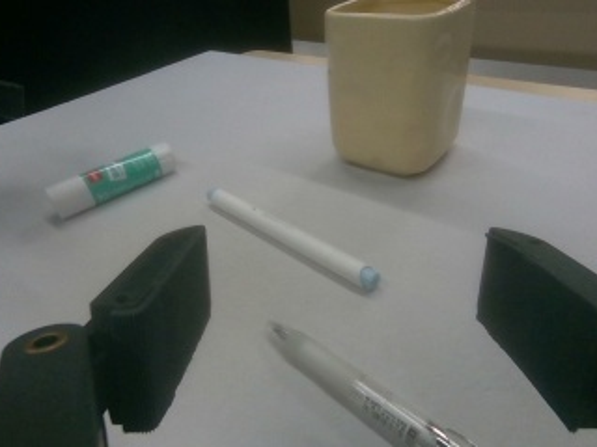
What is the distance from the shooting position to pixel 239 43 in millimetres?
1301

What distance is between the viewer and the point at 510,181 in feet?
0.937

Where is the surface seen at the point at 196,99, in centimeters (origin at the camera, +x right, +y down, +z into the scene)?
(-12.2, -14.9, 48.8)

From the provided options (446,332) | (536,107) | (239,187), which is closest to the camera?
(446,332)

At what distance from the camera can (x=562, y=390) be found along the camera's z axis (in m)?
0.073

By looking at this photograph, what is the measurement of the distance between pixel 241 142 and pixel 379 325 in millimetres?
241

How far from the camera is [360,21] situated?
25.7 centimetres

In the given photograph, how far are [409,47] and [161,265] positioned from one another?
0.745 feet

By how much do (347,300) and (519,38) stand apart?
5.249 ft

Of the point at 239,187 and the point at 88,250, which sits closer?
the point at 88,250

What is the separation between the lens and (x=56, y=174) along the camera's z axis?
365mm

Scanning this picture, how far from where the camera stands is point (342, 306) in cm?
21.1

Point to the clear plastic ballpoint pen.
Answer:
[374,397]

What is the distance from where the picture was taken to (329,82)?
291 mm

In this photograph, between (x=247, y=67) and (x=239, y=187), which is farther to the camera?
(x=247, y=67)

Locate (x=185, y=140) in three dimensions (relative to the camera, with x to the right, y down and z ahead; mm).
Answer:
(-110, -81, 396)

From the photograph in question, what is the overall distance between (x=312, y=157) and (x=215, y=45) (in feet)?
3.403

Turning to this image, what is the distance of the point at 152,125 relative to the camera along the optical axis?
43.7cm
